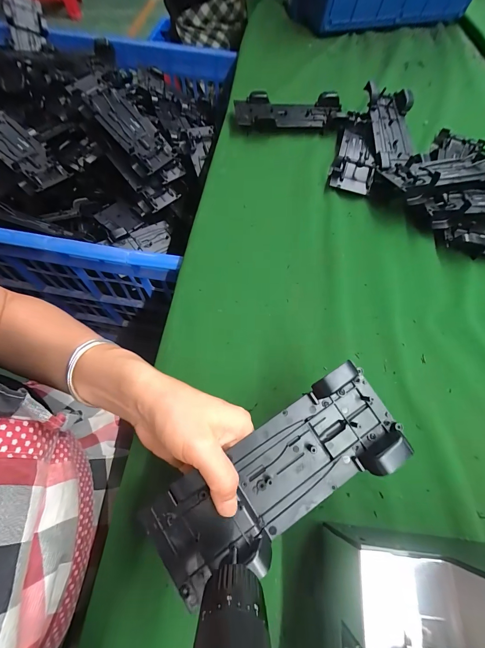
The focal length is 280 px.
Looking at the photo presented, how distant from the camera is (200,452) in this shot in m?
0.184

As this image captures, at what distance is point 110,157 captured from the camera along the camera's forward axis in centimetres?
52.9

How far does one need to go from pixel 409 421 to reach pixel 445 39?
3.184ft

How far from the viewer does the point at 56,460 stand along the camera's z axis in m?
0.256

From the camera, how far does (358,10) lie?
64.5 centimetres

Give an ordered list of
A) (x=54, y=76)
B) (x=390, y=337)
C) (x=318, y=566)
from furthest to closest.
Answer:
(x=54, y=76)
(x=390, y=337)
(x=318, y=566)

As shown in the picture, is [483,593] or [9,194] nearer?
[483,593]

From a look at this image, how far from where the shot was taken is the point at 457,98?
582 mm

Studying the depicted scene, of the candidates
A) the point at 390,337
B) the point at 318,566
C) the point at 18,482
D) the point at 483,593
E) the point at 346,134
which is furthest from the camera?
the point at 346,134

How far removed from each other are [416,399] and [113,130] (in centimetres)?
62.6

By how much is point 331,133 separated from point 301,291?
0.335 metres

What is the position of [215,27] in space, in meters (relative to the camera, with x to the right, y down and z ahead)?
(-0.084, -0.936, 0.900)

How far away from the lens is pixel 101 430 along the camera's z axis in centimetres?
34.4

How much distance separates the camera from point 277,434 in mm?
218

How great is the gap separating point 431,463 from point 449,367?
0.364 feet

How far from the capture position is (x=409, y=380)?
0.312 metres

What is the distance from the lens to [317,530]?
246mm

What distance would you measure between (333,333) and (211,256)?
0.182m

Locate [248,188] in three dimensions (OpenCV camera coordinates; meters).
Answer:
(0.010, -0.206, 0.434)

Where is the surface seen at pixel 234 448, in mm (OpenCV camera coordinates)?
(-6, 94, 214)

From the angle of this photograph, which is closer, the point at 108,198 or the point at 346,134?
the point at 346,134

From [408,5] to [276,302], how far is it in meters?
0.888

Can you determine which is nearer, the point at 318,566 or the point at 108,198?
the point at 318,566
